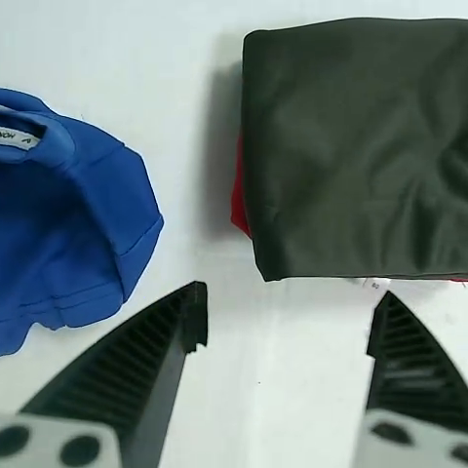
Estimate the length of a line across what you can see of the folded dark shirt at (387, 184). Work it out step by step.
Actual size ≈ 15.1 cm
Edge pixels: (386, 18), (388, 277)
Size in the image = sqrt((388 - 386)^2 + (277 - 18)^2) = 259 px
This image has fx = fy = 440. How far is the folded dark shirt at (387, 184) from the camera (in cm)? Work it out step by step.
Distance = focal length * actual size / size in the image = 440 * 15.1 / 259 = 25.7 cm
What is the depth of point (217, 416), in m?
0.278
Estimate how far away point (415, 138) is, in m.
0.259
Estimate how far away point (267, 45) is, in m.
0.262
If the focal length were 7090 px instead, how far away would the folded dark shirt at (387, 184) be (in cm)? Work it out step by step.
Distance = focal length * actual size / size in the image = 7090 * 15.1 / 259 = 413.4 cm
